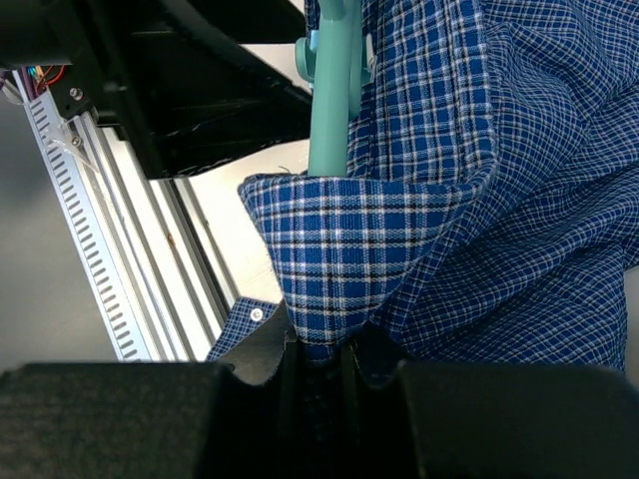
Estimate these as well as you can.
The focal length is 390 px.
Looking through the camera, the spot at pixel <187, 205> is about 16.3 inches away.
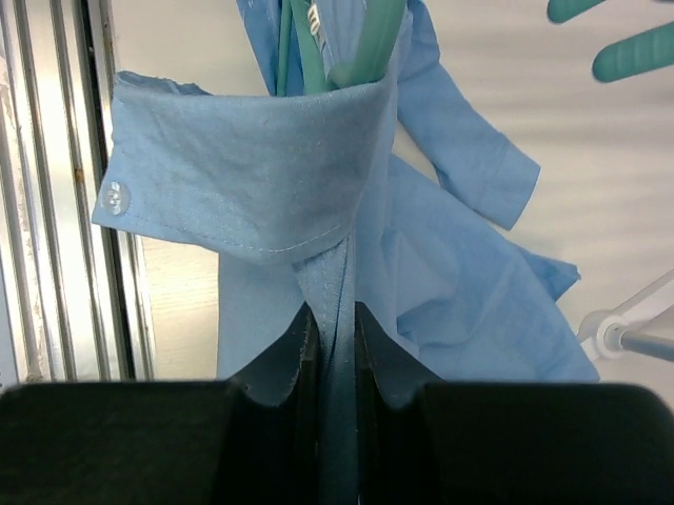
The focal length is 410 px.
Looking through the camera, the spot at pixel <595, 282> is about 20.9 inches away.
